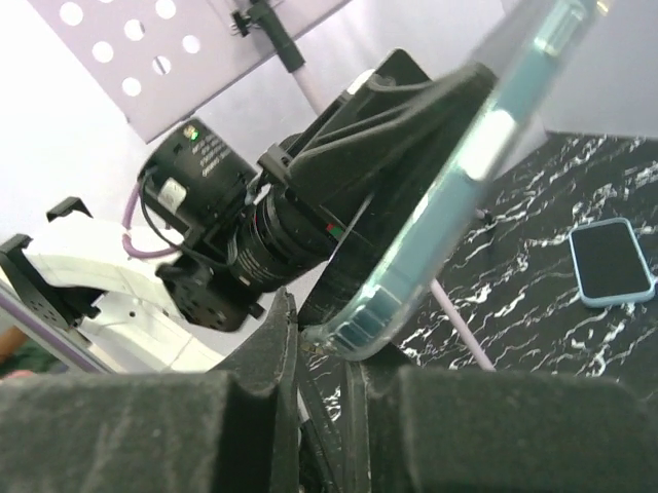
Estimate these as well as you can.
the phone @ (x=463, y=185) camera depth: 9 cm
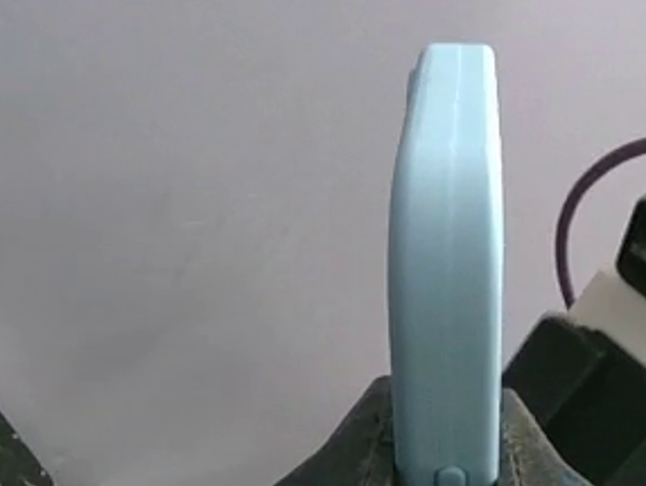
pixel (x=513, y=261) camera depth: 74 cm
